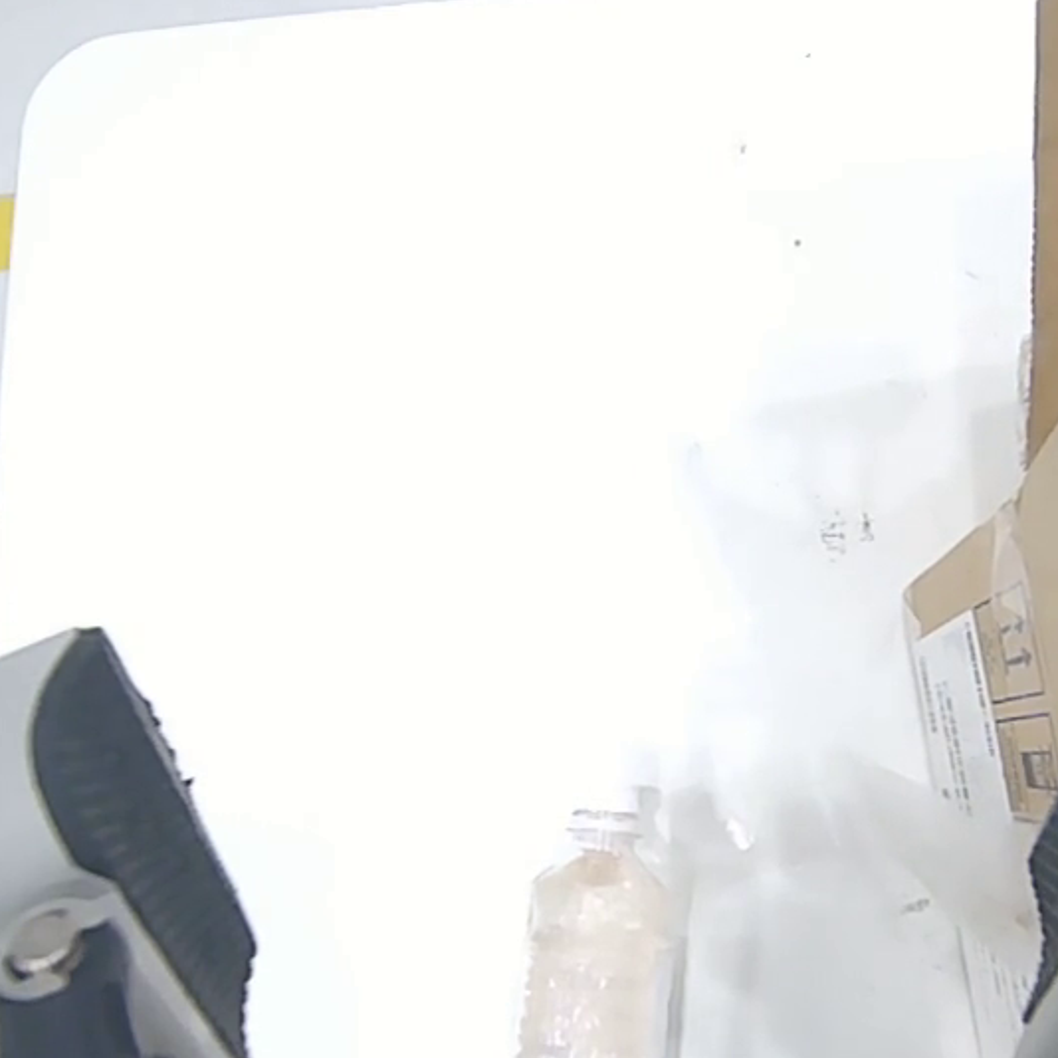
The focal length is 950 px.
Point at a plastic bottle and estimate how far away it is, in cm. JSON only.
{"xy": [603, 918], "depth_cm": 39.9}
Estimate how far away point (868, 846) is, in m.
0.415
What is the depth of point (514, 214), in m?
0.467
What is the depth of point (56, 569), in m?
0.447
